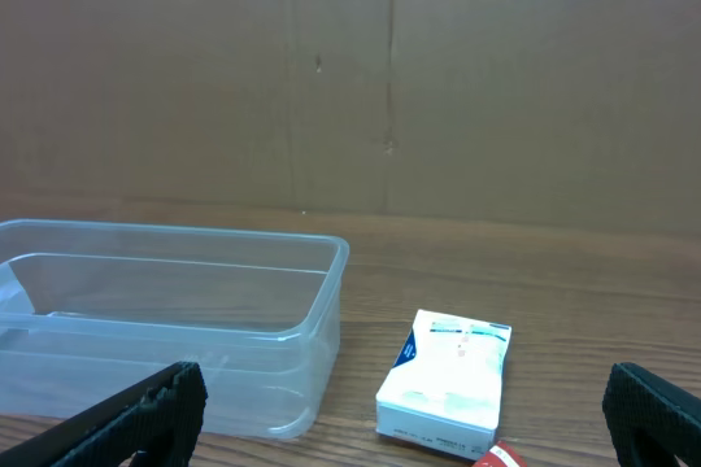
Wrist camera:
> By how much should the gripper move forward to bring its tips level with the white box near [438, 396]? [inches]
5.5 inches.
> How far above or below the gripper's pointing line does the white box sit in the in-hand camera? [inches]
5.7 inches down.
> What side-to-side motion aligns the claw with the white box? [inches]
1.0 inches right.
